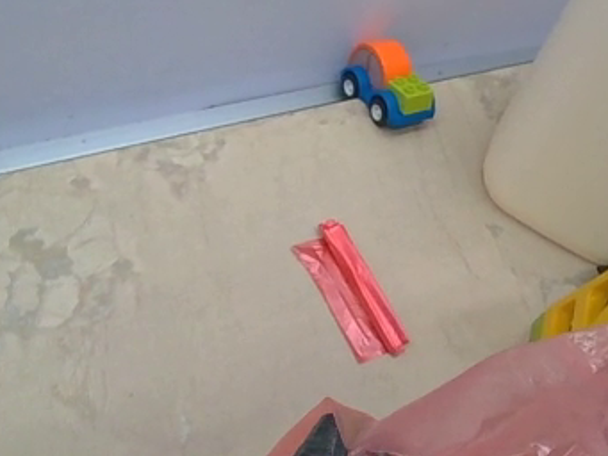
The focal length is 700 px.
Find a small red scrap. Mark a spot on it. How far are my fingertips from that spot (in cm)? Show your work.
Where the fingertips would meet: at (349, 430), depth ≈ 14.8 cm
Small red scrap: at (330, 257), depth ≈ 57.0 cm
Forward = object depth - fingertip depth = 57.0 - 14.8 = 42.2 cm
Right of the fingertips ≈ -3.8 cm
Down from the fingertips ≈ -7.2 cm
Distance = √(forward² + right² + down²) = √(42.2² + (-3.8)² + (-7.2)²) = 43.0 cm
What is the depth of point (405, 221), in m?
0.617
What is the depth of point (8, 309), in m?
0.465
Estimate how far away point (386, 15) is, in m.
0.656
